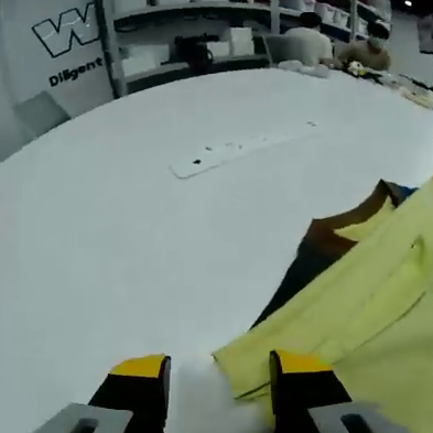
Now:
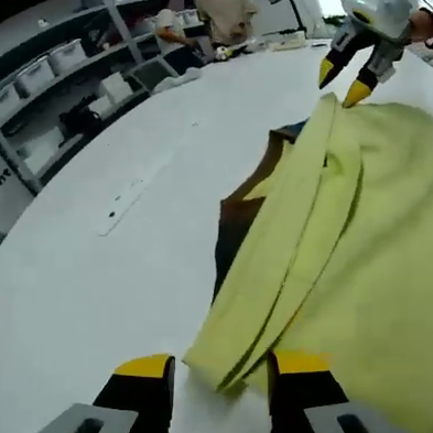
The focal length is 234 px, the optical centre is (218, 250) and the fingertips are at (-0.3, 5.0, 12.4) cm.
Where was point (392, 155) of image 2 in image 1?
out of view
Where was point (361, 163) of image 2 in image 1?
out of view
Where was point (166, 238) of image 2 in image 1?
[244, 222]
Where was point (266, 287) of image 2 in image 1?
[310, 335]
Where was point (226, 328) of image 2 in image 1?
[259, 353]
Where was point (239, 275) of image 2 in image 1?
[295, 311]
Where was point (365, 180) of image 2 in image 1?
out of view
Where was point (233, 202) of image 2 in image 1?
[323, 227]
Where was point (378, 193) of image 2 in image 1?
out of view
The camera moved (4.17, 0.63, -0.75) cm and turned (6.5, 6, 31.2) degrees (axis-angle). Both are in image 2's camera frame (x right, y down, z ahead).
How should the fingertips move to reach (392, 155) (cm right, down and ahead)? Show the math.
Same point in image 1: out of view, so can't triangulate
Estimated depth ≈ 16.5 cm
Right of the camera ≈ 16.7 cm
Down from the camera ≈ -9.1 cm
Offset = (right, down, depth) − fingertips = (16.7, -9.1, 16.5) − (-0.3, 5.0, 12.4) = (17.0, -14.1, 4.1) cm
Between the fingers? no
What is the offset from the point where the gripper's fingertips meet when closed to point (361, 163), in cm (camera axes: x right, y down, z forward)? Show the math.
Same point in image 1: out of view, so can't triangulate
Estimated depth ≈ 17.4 cm
Right of the camera ≈ 13.1 cm
Down from the camera ≈ -7.9 cm
Offset = (right, down, depth) − fingertips = (13.1, -7.9, 17.4) − (-0.3, 5.0, 12.4) = (13.4, -12.9, 5.0) cm
Between the fingers? no
